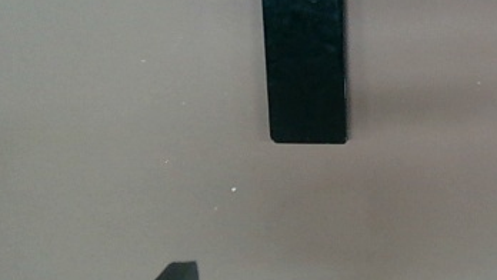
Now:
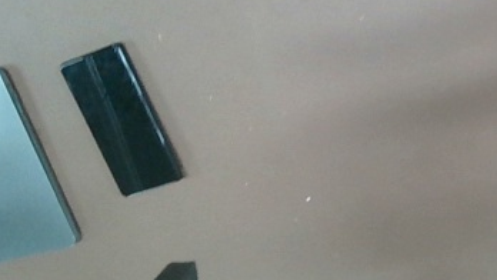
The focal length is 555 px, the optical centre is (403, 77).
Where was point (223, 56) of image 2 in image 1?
[167, 17]
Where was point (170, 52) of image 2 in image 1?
[105, 0]
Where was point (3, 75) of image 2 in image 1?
out of view
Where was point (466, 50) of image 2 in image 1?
[437, 65]
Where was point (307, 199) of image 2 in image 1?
[233, 189]
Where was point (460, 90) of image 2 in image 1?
[422, 105]
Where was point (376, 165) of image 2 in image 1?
[316, 166]
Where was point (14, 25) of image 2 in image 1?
out of view
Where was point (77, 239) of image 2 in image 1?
out of view
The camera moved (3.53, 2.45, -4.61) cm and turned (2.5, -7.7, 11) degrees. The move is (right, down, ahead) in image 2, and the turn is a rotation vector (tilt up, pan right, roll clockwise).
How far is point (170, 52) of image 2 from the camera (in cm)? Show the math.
Same point in image 1: (105, 0)
Lens distortion: small
Corrected for the turn = (105, 0) rotated by (-2.5, 7.7, -11) degrees = (189, 76)
Disparity in y = 76 - 52 = 24 px
Pixels from centre = 76 - 77 = -1 px
Depth = (focal length * move down - pixels from centre * move ahead) / disparity = (555 * 2.45 - (-1) * (-4.61)) / 24 = (1359.75 - 4.61) / 24 = 1355.14 / 24 = 56.5 cm
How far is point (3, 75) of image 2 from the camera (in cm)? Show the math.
Same point in image 1: out of view, so can't triangulate
Estimated depth ≈ 57.3 cm
